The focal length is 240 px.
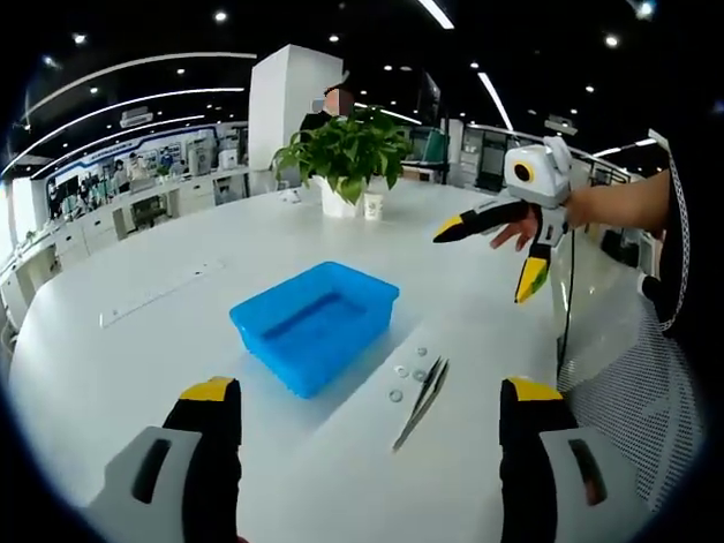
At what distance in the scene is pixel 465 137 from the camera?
187.92 inches

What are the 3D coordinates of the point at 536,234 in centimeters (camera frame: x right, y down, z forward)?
(20.3, -4.4, 22.9)

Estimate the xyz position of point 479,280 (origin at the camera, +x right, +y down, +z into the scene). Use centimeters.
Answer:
(22.0, 1.7, 42.1)

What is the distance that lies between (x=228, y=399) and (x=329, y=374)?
15.2cm

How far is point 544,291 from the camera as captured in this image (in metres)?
0.394

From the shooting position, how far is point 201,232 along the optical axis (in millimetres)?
605

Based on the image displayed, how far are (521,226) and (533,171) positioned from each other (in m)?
0.090

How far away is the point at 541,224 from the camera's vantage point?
22.6 centimetres

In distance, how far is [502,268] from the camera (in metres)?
0.477

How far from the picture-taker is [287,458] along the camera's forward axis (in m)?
0.150

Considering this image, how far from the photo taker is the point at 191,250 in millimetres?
492

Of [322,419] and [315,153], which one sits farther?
[315,153]

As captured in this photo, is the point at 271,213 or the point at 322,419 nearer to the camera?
the point at 322,419

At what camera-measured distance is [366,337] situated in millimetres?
260

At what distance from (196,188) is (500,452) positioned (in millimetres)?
2932

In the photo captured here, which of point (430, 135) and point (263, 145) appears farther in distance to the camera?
point (263, 145)

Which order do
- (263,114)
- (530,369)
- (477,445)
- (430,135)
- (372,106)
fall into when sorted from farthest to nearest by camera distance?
(263,114) → (430,135) → (372,106) → (530,369) → (477,445)

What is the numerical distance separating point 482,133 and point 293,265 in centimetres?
596.4

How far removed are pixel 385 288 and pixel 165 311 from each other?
346 mm

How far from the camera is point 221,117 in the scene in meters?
3.880

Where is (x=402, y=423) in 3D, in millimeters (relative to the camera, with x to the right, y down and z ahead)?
(36, 138, 188)

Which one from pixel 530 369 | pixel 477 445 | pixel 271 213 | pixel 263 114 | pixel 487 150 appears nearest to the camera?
pixel 477 445

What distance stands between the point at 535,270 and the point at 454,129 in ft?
19.600
